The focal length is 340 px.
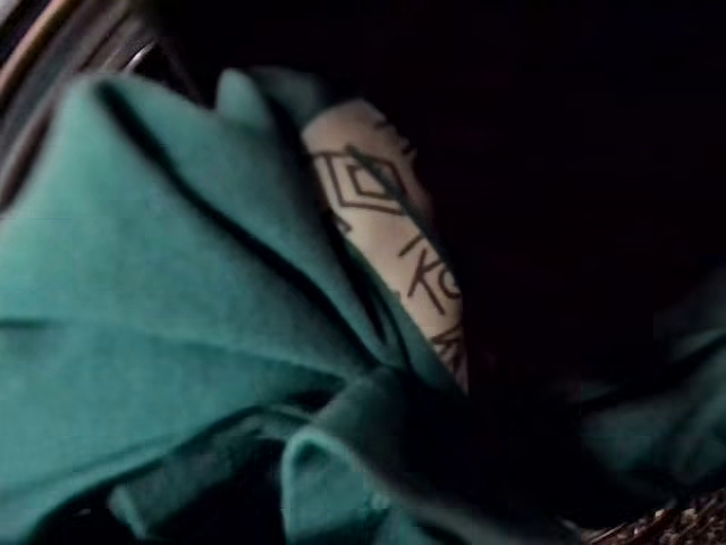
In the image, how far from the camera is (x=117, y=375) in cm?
5.7

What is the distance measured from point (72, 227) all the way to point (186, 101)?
36mm

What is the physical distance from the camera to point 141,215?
0.190ft

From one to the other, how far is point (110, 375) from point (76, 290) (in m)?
0.017

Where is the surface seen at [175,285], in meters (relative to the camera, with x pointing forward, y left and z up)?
(0.058, 0.033, -0.001)

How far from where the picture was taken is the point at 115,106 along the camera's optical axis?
38mm

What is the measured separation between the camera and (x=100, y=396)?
0.195 feet

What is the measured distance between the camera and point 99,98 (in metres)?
0.038

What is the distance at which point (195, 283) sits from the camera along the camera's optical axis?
5.5 cm

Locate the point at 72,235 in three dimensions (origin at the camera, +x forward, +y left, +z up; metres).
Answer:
(0.059, 0.051, 0.008)

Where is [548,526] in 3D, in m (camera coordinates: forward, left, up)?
(0.056, -0.029, -0.040)

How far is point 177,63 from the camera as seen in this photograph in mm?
67

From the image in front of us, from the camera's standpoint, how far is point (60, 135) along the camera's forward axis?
38mm

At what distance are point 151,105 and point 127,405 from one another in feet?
0.162

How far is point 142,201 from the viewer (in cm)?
5.6
